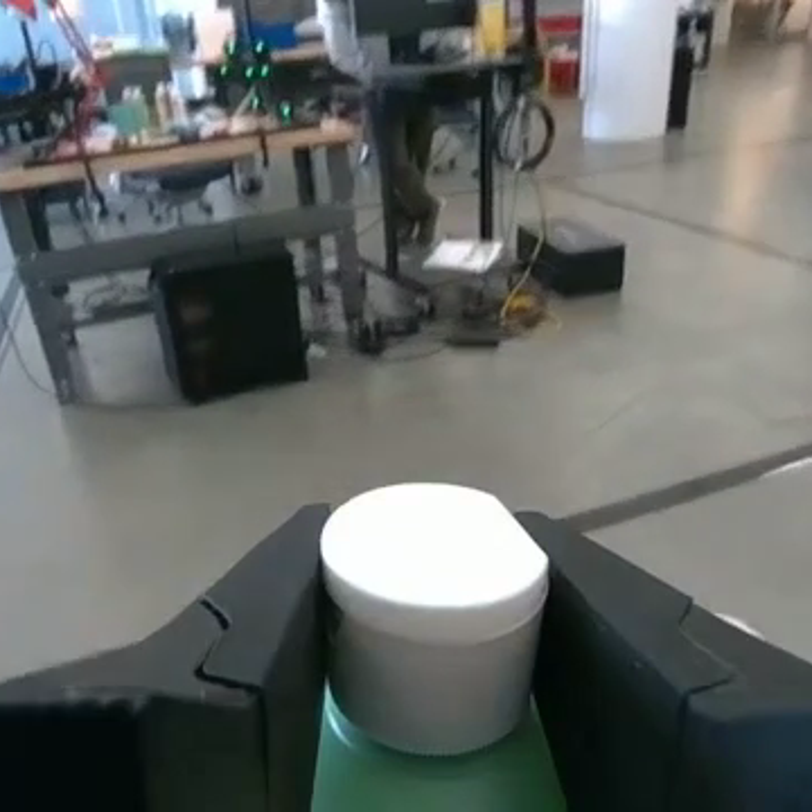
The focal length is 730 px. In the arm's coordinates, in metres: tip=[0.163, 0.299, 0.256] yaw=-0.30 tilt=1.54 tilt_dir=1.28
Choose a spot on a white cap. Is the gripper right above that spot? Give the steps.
White cap: pixel (431, 592)
Where the gripper would land: (423, 540)
Offset right in the image: about 0.000 m
Offset up in the image: about -0.026 m
Image right, in the arm's axes = (cos(yaw), sin(yaw)) = (cos(-0.30), sin(-0.30)) = (0.955, -0.296)
Image up, in the arm's axes = (-sin(yaw), cos(yaw)) = (0.296, 0.955)
Move = offset right * image right + offset up * image up = 0.000 * (0.955, -0.296) + (-0.026) * (0.296, 0.955) = (-0.008, -0.025) m
New position = tip + move = (0.163, 0.299) + (-0.008, -0.025) = (0.155, 0.274) m
Distance to move = sqrt((-0.008)^2 + (-0.025)^2) = 0.026 m
Lined up (within 0.02 m)? 0.026 >= 0.02, so no
